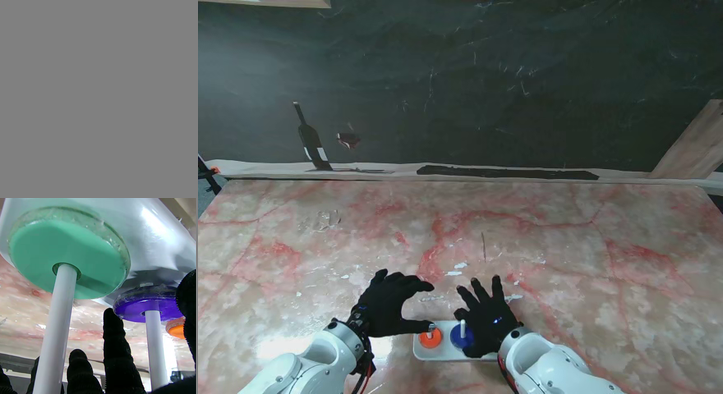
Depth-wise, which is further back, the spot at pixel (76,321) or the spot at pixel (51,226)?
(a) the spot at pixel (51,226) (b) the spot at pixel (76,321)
(b) the spot at pixel (76,321)
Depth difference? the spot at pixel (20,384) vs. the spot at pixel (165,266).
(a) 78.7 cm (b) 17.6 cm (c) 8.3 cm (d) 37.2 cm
(d) 37.2 cm
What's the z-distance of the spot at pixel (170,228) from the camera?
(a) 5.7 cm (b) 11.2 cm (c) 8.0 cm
(c) 8.0 cm
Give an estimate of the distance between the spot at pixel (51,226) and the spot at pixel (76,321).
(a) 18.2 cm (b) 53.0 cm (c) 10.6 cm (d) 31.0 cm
(a) 18.2 cm
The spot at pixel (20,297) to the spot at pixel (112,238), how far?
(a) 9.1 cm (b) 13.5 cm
(b) 13.5 cm
